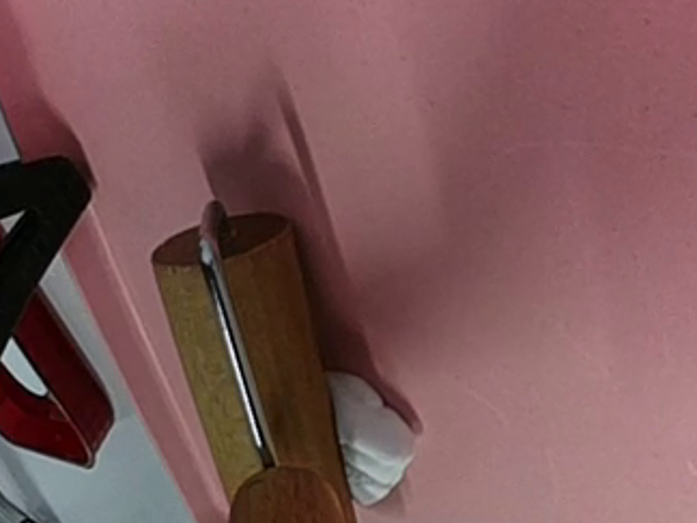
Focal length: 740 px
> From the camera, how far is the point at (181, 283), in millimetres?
Roughly 142 millimetres
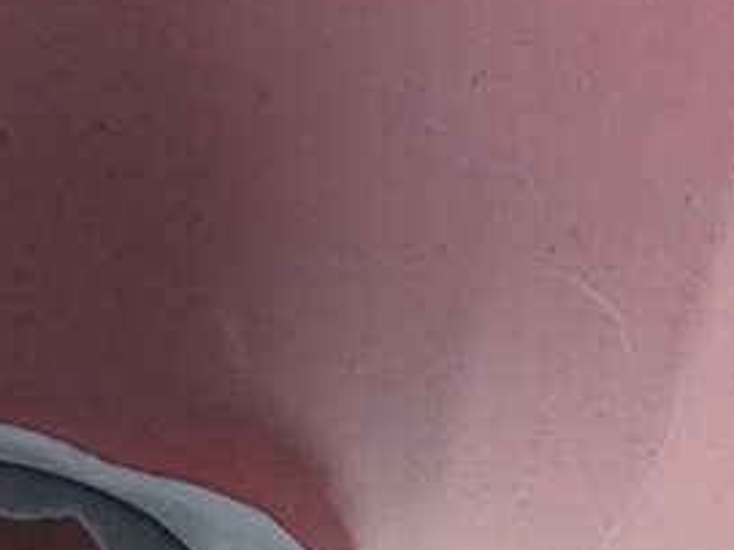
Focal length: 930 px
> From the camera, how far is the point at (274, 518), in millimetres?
Roughly 101 millimetres
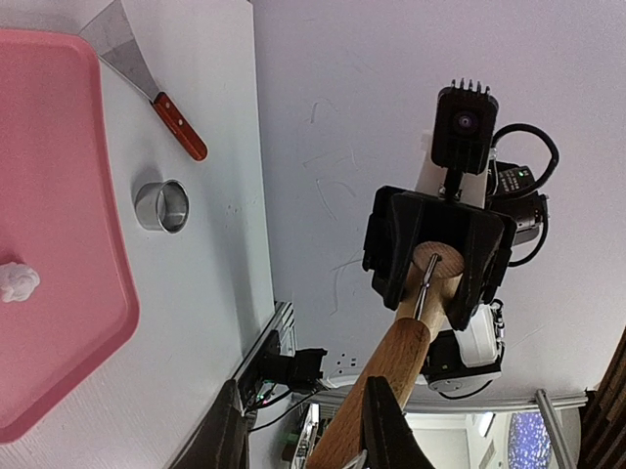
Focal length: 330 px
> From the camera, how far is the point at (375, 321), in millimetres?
Roughly 767 millimetres
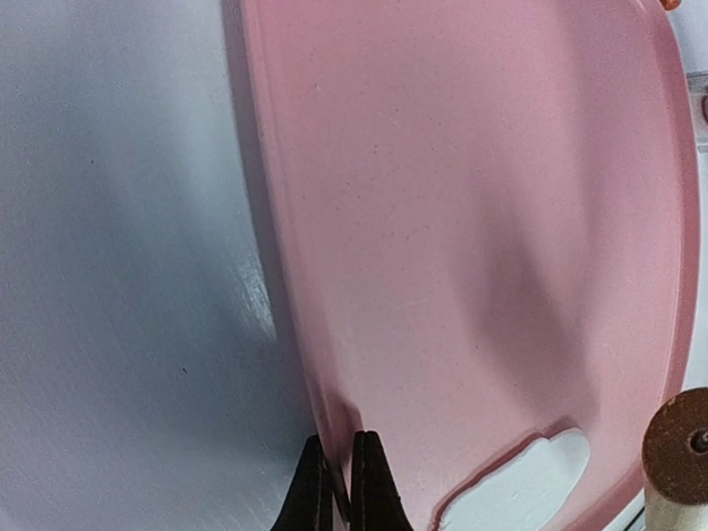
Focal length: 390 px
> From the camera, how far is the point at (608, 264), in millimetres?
Roughly 134 millimetres
